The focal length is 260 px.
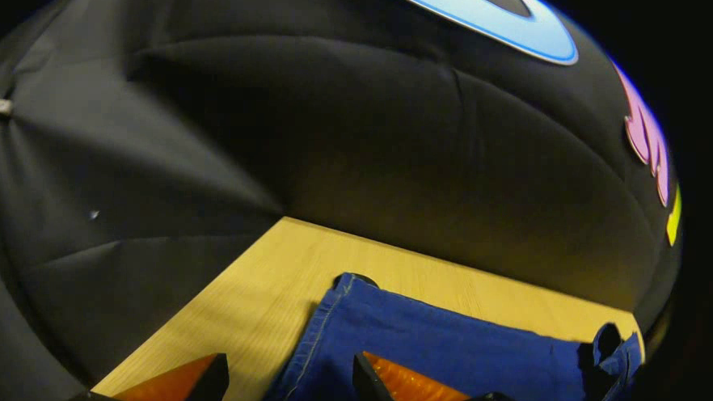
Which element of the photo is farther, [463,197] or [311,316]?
[463,197]

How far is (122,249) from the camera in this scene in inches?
10.26

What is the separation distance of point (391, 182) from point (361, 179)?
37 millimetres

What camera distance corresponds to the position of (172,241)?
1.001ft

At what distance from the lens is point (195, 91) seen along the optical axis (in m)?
0.263

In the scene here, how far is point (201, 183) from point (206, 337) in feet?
0.789

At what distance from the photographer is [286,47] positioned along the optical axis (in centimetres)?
23.7

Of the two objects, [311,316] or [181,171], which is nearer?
[311,316]

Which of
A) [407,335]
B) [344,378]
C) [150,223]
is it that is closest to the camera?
[344,378]

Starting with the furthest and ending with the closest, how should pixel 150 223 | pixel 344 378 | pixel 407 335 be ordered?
1. pixel 150 223
2. pixel 407 335
3. pixel 344 378

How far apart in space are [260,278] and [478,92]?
0.330 meters

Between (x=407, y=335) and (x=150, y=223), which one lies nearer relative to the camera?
(x=407, y=335)

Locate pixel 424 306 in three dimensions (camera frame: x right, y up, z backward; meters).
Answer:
(0.078, -0.121, -0.248)

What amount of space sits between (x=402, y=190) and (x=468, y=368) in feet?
0.777

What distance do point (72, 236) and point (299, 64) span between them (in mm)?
418

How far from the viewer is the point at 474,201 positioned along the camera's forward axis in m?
0.313

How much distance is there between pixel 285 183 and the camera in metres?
0.335

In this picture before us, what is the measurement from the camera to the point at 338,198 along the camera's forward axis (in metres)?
0.338

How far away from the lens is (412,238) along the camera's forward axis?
36.0 centimetres

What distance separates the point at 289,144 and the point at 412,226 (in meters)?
0.200

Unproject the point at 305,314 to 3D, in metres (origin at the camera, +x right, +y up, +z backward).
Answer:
(-0.042, -0.116, -0.209)

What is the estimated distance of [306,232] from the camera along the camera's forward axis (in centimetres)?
35.1

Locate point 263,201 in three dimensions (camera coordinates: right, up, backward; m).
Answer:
(-0.133, 0.000, -0.353)
